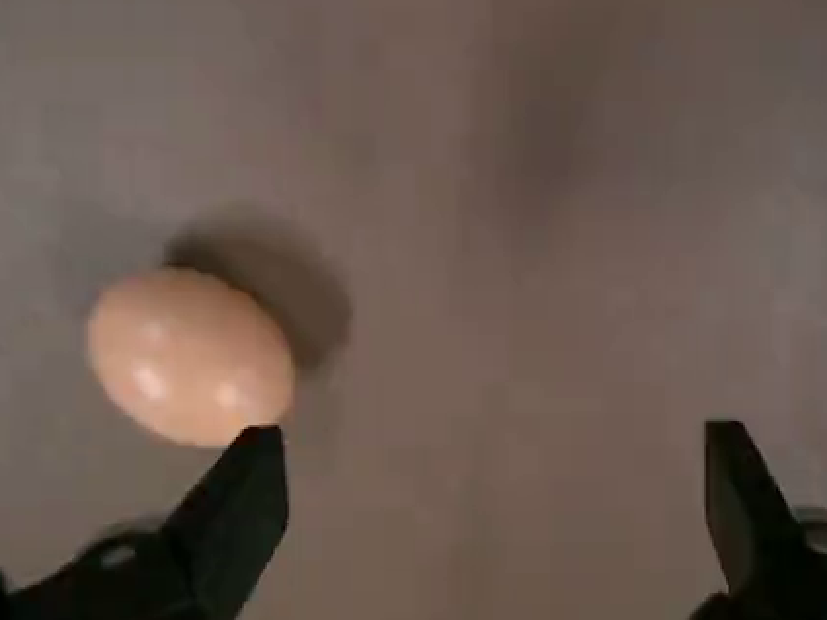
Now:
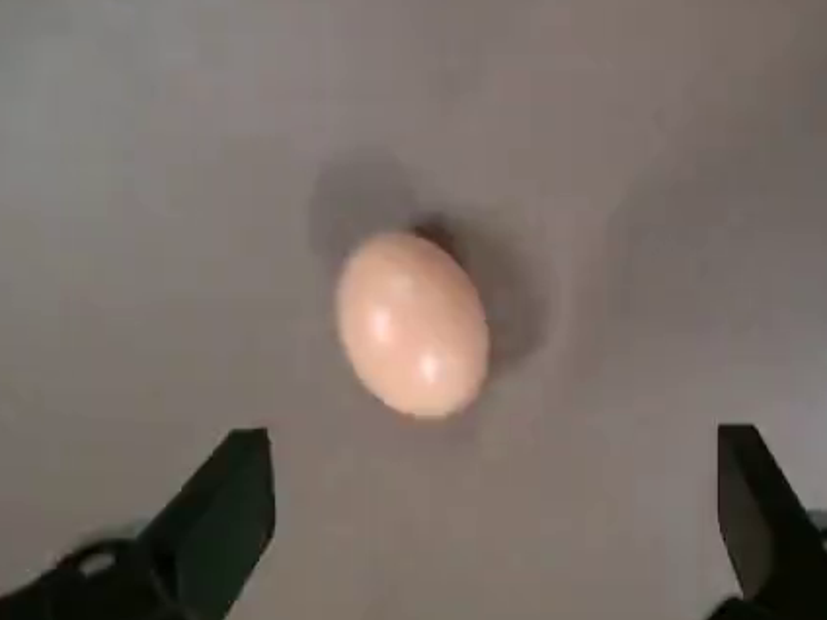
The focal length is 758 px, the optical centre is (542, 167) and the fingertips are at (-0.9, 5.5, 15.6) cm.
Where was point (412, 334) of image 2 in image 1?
[192, 370]
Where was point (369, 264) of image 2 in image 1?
[121, 308]
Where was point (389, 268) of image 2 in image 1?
[146, 308]
